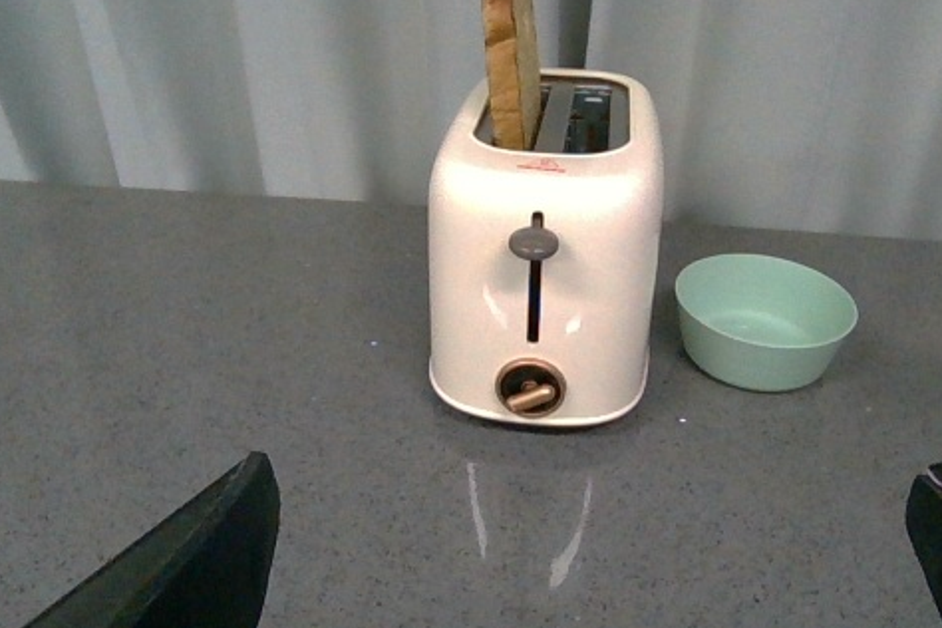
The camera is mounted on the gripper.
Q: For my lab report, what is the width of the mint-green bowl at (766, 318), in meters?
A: around 0.11 meters
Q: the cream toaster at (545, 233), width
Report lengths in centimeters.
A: around 12 centimeters
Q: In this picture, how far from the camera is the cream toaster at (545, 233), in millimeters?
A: around 383 millimeters
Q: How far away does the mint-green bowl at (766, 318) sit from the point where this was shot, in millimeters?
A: around 588 millimeters
